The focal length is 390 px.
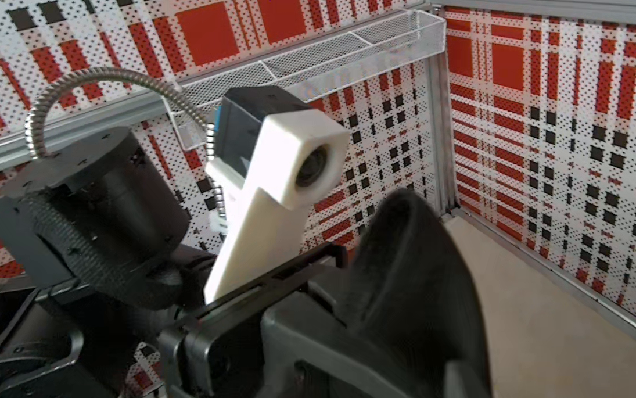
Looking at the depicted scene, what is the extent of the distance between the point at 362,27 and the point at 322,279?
57.5cm

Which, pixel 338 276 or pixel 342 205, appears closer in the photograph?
pixel 338 276

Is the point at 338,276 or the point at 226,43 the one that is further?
the point at 226,43

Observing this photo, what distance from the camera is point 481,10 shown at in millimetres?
606

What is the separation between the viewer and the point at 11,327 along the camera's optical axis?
245mm

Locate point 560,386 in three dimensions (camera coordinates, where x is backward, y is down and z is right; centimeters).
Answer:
(-52.9, 25.0, 34.7)

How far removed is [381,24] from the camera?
25.80 inches

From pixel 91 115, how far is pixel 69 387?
1.319 ft

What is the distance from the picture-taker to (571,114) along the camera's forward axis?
53.9cm

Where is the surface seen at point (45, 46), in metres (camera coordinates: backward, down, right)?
(-0.525, -0.179, -0.329)

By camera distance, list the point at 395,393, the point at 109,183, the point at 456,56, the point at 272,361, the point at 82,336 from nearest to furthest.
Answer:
1. the point at 395,393
2. the point at 272,361
3. the point at 109,183
4. the point at 82,336
5. the point at 456,56

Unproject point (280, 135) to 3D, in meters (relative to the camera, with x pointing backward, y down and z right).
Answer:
(-0.144, -0.022, -0.012)

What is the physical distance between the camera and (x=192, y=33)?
57.8 cm

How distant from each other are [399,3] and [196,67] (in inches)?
14.56

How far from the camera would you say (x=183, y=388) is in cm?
16.2

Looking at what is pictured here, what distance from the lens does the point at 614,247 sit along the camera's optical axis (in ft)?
1.90

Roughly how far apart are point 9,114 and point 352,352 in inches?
22.62

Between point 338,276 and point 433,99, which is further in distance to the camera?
point 433,99

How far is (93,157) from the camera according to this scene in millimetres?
198

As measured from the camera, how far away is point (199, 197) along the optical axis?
27.04 inches

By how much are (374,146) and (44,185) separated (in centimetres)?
65.3

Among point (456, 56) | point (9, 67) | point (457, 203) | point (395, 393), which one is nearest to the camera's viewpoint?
point (395, 393)

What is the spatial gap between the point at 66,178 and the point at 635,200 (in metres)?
0.66
